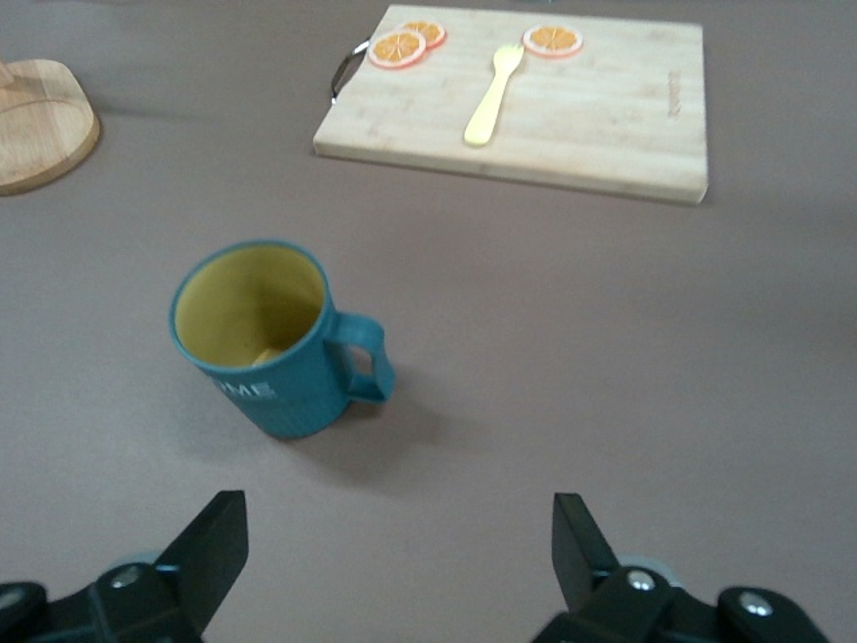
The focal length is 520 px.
Input: If this photo were printed on thin paper and viewed from the front, which side would the cup be on, right or left?
Output: left
Input: Which side edge of the image is the cup close to, right or left?
Output: left
